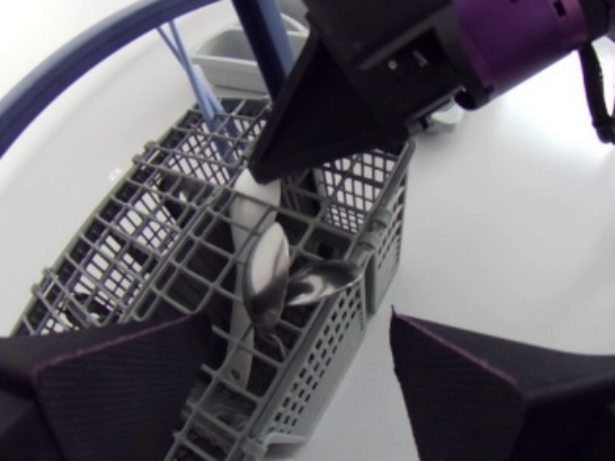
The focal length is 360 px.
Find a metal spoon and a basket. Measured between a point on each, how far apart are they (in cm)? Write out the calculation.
Metal spoon: at (328, 276), depth ≈ 13.2 cm
Basket: at (179, 250), depth ≈ 15.2 cm
Offset in the image plane ≈ 6.7 cm
Depth offset = 15.2 - 13.2 = 2.0 cm
Straight-line distance = √(offset in the image plane² + depth offset²) = √(6.7² + 2.0²) = 7.0 cm
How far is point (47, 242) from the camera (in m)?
0.34
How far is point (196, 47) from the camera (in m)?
0.42
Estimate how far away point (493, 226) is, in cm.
27.0
